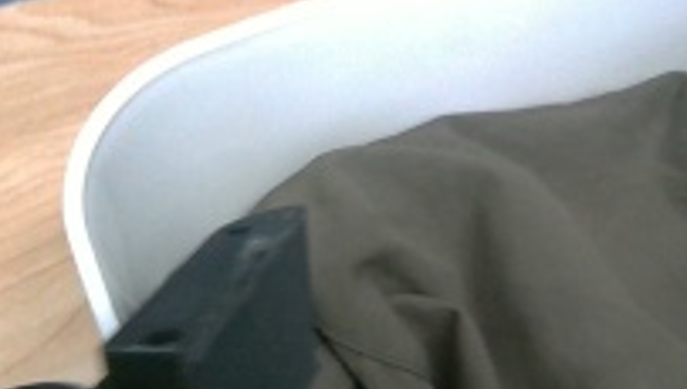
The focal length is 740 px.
> what depth is the tub wall located at x=478, y=18 at
[cm]
18.3 cm
> At what distance from the camera does the point at x=465, y=15 appear? [cm]
18.1 cm
> Can you measure the point at x=577, y=255 to the tub wall located at x=478, y=18? [cm]
6.4 cm
> Pick the nearer of the point at x=204, y=11 and the point at x=549, y=174.
The point at x=549, y=174
> Give me the range from the camera to the point at x=164, y=333. [cm]
7.2 cm
